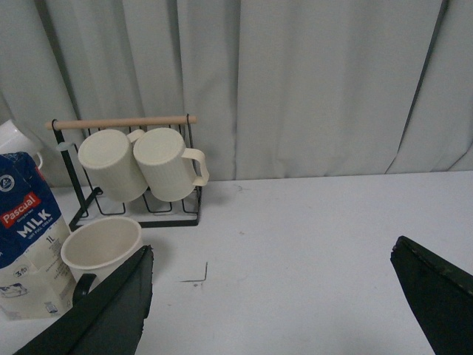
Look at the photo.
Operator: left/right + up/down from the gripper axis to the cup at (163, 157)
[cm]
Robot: left by 11.2 cm, down by 11.0 cm
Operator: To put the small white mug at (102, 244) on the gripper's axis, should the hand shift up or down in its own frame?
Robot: down
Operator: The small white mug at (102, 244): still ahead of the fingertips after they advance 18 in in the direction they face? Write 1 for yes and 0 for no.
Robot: 0
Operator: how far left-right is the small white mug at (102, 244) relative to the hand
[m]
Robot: left by 0.196 m
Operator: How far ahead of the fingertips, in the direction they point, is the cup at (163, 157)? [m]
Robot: ~0.301 m
